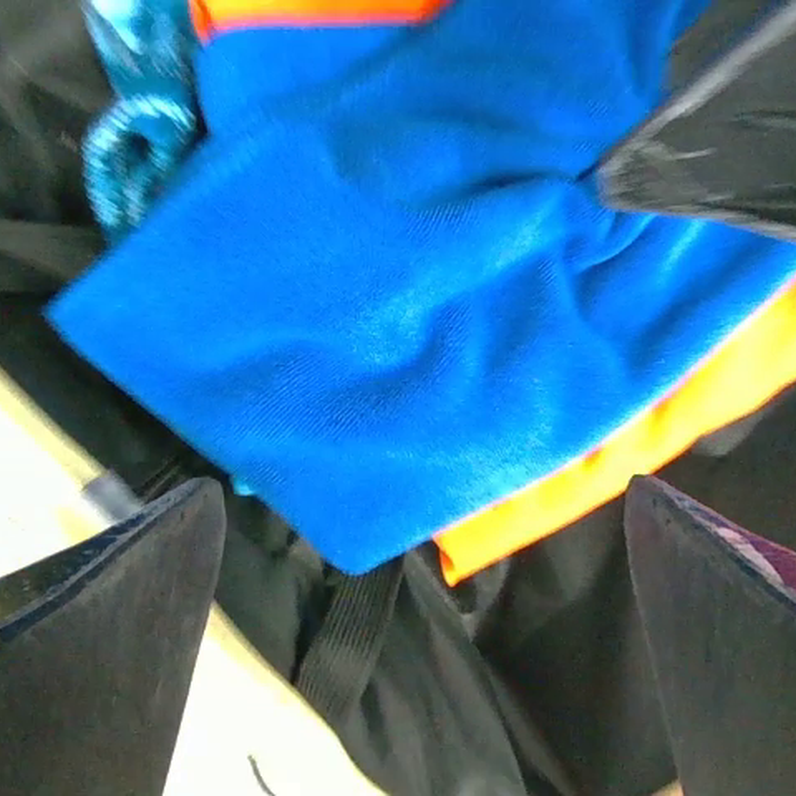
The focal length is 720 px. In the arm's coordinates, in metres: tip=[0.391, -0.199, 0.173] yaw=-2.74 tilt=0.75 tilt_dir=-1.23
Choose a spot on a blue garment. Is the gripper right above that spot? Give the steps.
Blue garment: pixel (382, 310)
Going straight down, the gripper lands at: (409, 432)
Gap right in the picture ≈ -0.007 m
Gap up in the picture ≈ 0.037 m
Picture right, in the arm's axes = (cos(yaw), sin(yaw)) = (cos(-2.74), sin(-2.74)) = (-0.920, -0.391)
Picture up, in the arm's axes = (-sin(yaw), cos(yaw)) = (0.391, -0.920)
Move = gap right × picture right + gap up × picture up = -0.007 × (-0.920, -0.391) + 0.037 × (0.391, -0.920) = (0.021, -0.031) m
Target = tip + move = (0.391, -0.199) + (0.021, -0.031) = (0.412, -0.230) m
Length of the move = √(0.021² + (-0.031)²) = 0.037 m
Lined up (within 0.02 m)? 0.037 ≥ 0.02, so no
